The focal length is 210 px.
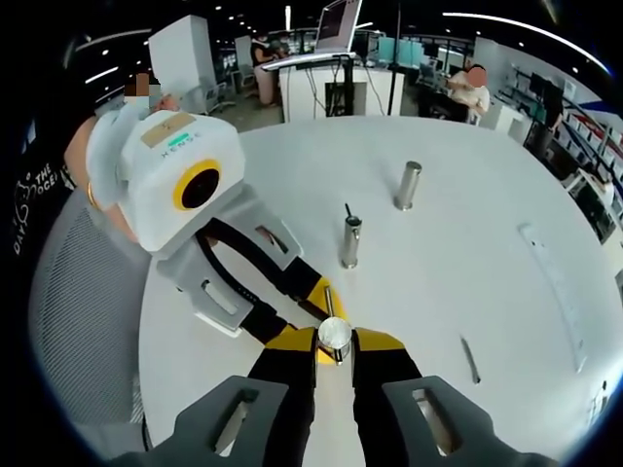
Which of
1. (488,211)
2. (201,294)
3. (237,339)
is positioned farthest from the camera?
(488,211)

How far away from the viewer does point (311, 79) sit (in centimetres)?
141.2

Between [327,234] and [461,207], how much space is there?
21.0 cm

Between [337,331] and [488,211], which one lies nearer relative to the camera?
[337,331]

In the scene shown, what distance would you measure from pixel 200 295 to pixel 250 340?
0.280 feet

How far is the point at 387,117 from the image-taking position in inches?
18.98

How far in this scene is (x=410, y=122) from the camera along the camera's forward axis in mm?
468

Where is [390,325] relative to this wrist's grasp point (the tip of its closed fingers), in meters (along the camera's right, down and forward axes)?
(0.056, 0.018, 0.043)

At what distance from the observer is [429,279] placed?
0.194m

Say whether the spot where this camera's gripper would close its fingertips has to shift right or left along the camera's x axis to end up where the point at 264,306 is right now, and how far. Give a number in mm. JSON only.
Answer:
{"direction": "left", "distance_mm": 41}

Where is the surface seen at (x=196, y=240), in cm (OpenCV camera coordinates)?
(-7.8, 0.2, 10.9)

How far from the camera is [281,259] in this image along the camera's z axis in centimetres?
13.0

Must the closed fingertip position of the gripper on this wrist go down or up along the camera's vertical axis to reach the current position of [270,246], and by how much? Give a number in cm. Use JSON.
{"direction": "up", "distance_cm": 5.6}

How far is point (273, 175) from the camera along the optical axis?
0.311 m

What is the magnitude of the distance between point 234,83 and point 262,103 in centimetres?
138.5

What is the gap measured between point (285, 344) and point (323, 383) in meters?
0.087

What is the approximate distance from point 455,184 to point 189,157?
1.202 feet

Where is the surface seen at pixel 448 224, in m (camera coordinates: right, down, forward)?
(0.165, -0.018, 0.240)

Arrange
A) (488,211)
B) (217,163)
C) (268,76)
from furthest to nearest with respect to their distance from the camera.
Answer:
(268,76) > (488,211) > (217,163)

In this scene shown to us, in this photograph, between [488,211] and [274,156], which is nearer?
[488,211]

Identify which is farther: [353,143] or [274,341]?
[353,143]

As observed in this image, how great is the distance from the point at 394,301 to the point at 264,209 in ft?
0.466

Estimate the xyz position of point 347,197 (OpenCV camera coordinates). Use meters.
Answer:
(0.031, -0.055, 0.274)

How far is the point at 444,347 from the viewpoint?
5.85 inches

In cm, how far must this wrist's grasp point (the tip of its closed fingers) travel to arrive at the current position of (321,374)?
5.5

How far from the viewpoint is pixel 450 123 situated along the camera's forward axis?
50.8cm

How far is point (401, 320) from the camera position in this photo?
170 millimetres
